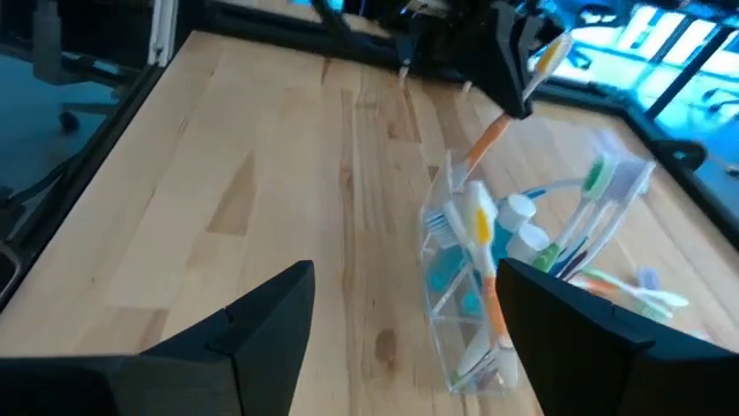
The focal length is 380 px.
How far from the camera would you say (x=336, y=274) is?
0.31 meters

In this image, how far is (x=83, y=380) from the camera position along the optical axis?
1.33 inches

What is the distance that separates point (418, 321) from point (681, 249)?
1.223ft

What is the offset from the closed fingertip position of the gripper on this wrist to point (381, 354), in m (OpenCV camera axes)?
(-0.008, 0.088, 0.162)

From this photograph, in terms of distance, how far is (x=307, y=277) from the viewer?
94 millimetres

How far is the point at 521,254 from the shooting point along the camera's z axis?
0.25 meters

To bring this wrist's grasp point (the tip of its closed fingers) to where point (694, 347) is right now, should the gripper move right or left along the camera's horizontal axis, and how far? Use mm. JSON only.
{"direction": "right", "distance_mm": 39}

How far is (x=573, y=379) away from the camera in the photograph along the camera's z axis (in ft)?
0.23

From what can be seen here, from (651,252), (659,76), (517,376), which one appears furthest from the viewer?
(659,76)

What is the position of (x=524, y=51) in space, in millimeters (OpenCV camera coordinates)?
(112, -119, 282)

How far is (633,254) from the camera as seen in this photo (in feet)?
1.38

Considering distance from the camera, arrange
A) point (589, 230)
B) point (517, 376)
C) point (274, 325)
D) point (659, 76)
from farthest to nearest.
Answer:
point (659, 76)
point (517, 376)
point (589, 230)
point (274, 325)

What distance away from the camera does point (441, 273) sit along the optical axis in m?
0.31

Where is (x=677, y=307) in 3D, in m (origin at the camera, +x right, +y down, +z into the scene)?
(0.302, 0.101, 0.372)

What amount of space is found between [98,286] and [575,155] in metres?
0.58

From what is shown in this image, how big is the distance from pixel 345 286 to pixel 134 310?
14.9 centimetres

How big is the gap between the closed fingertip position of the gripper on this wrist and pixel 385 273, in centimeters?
21.7

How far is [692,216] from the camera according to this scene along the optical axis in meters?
0.51

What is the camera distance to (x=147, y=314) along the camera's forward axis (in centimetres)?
25.1

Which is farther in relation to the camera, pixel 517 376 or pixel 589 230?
pixel 517 376

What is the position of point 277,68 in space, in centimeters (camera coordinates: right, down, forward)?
(-13.6, -18.8, 50.4)

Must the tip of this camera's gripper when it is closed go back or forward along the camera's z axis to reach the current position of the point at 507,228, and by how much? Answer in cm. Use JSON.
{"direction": "forward", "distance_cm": 16.1}

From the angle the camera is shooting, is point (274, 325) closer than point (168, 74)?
Yes

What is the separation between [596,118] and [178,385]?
743 millimetres

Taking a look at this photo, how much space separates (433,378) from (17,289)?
0.941ft

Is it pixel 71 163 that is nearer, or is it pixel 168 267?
pixel 168 267

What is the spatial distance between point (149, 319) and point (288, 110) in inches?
11.01
